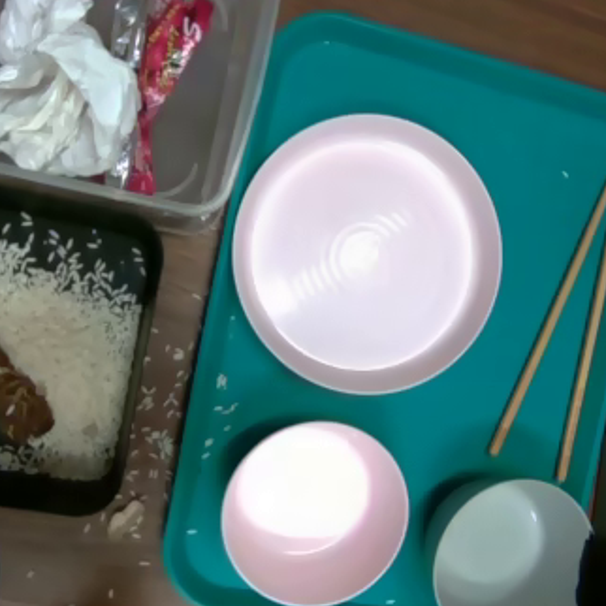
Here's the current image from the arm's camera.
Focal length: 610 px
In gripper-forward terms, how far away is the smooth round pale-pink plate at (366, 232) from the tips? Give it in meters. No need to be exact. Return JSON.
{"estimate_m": 0.34}
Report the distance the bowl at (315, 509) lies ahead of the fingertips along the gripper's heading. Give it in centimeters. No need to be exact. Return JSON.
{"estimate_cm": 26}
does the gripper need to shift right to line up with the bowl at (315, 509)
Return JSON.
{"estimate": true}
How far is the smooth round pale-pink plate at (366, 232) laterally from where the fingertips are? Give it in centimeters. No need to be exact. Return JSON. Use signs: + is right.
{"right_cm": 5}
